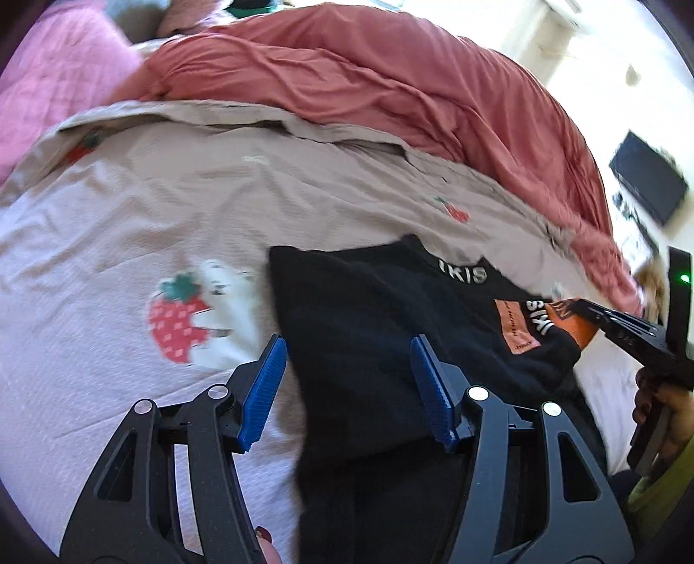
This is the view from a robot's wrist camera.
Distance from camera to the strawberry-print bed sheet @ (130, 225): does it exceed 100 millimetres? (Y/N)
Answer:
Y
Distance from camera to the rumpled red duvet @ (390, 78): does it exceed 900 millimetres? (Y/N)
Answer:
N
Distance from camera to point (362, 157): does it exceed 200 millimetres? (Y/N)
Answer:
Y
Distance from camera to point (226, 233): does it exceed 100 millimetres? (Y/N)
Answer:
Y
